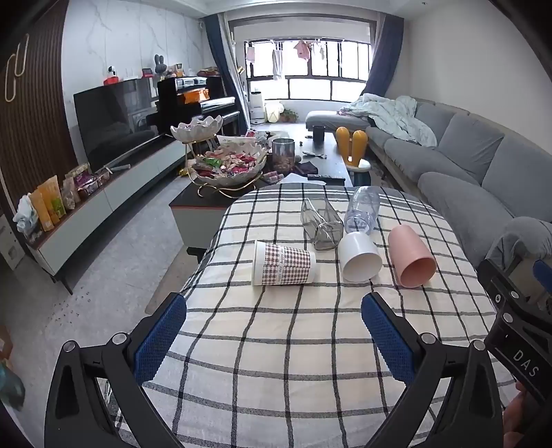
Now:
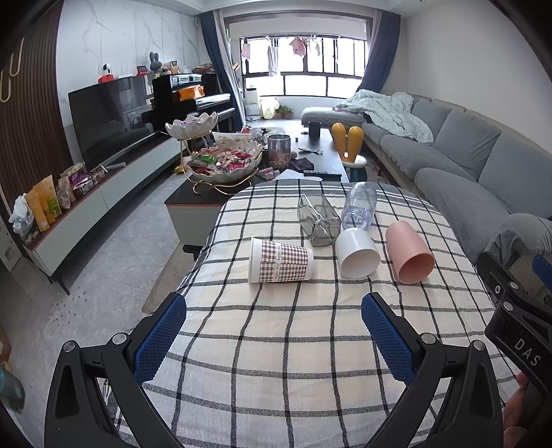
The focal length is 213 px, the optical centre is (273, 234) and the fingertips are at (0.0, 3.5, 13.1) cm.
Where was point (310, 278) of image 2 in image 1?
[313, 282]
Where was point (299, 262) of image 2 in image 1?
[301, 265]
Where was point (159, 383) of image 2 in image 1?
[161, 382]
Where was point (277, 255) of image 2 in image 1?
[280, 258]
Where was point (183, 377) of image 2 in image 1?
[185, 376]
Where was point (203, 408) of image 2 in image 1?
[204, 408]
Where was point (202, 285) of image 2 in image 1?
[206, 287]
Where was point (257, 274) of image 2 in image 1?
[260, 276]
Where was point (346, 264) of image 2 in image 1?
[348, 268]
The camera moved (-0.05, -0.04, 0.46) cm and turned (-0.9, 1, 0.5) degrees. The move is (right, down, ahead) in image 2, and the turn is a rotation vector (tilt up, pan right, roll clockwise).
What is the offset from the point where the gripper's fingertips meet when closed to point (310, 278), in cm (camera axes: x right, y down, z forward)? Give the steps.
Same point in image 1: (313, 282)
Lens distortion: small
With the camera's turn undone = (313, 282) rotated by (0.9, -1, -0.5) degrees = (309, 278)
Disparity in x = 309 - 310 = -1 px, too small to triangulate
Depth by eye: about 33.8 cm
Right of the camera: about 6.1 cm
Down from the camera: about 7.3 cm
Offset = (right, down, depth) - fingertips = (6.1, 7.3, 33.8) - (0.0, 3.5, 13.1) = (6.1, 3.8, 20.7) cm
Between the fingers? no
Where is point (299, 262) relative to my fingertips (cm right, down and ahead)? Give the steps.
Same point in image 1: (301, 265)
Lens distortion: small
With the camera's turn undone = (301, 265) rotated by (0.9, -1, -0.5) degrees = (297, 261)
Disparity in x = 297 - 299 = -2 px, too small to triangulate
Depth by eye: about 30.2 cm
Right of the camera = (x - centre x) * depth / focal length = (299 - 273) * 30.2 / 213 = 3.7 cm
Down from the camera = (y - centre y) * depth / focal length = (262 - 234) * 30.2 / 213 = 4.0 cm
Offset = (right, down, depth) - fingertips = (3.7, 4.0, 30.2) - (0.0, 3.5, 13.1) = (3.7, 0.5, 17.1) cm
Between the fingers? no
